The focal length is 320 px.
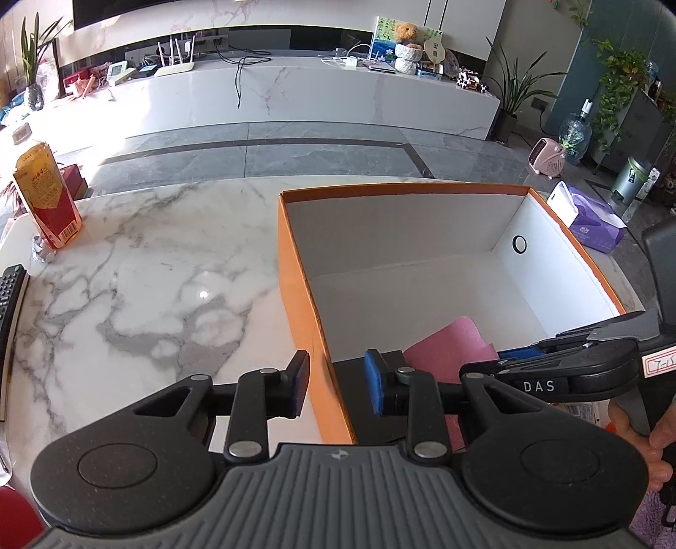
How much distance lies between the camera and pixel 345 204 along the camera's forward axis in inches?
10.35

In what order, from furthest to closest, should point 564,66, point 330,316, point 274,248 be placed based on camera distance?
1. point 564,66
2. point 274,248
3. point 330,316

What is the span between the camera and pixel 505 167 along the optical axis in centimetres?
153.3

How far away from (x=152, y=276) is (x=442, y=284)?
0.331m

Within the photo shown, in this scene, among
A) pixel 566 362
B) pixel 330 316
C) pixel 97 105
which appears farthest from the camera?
pixel 97 105

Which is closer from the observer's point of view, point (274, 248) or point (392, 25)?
point (274, 248)

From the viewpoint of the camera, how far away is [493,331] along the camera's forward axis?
0.321 meters

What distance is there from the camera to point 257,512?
0.042 m

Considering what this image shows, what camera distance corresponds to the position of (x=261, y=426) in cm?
6.9

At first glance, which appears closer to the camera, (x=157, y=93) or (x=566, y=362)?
(x=566, y=362)

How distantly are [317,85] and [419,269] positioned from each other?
1.355 m

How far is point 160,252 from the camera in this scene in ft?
1.082

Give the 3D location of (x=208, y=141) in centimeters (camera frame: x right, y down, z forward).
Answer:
(-59.5, -64.6, 125.6)

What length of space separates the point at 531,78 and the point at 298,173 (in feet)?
5.372

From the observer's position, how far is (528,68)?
1.447 m

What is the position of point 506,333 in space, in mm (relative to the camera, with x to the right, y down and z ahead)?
(193, 58, 322)

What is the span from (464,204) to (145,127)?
161.9cm

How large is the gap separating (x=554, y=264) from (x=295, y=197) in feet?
0.963

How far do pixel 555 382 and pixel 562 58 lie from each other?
259.7 cm

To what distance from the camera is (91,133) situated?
1134 millimetres

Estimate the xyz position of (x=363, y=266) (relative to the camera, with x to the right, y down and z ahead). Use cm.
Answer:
(2.7, -1.7, 34.4)

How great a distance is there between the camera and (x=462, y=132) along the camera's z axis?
64.59 inches

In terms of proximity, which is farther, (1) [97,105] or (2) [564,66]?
(2) [564,66]
